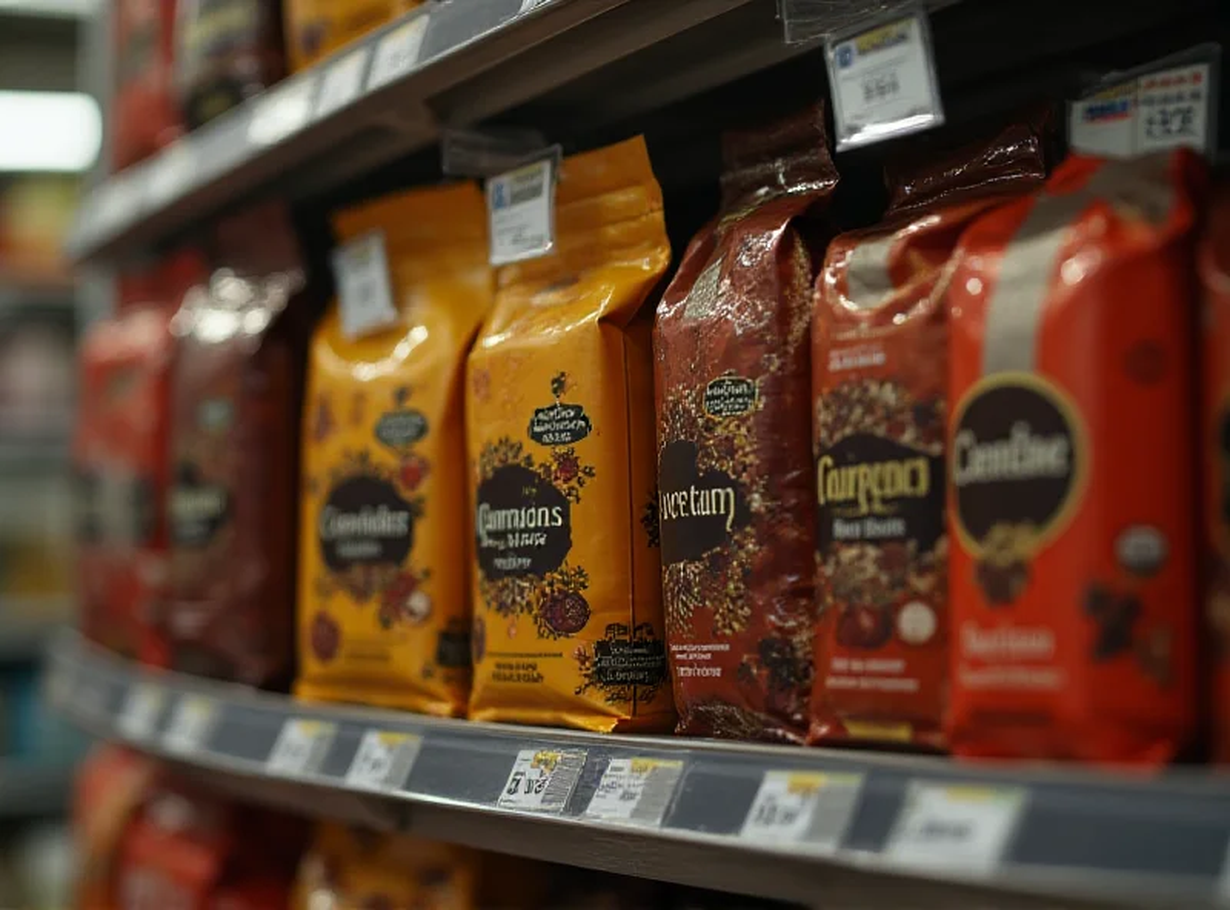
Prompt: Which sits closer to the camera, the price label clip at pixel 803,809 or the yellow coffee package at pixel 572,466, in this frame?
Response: The price label clip is the nearer one.

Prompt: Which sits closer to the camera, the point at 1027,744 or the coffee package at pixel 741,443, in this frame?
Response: The point at 1027,744 is the nearer one.

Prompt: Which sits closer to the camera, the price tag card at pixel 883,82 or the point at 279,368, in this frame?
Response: The price tag card at pixel 883,82 is the nearer one.

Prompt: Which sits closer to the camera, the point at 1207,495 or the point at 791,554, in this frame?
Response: The point at 1207,495 is the nearer one.

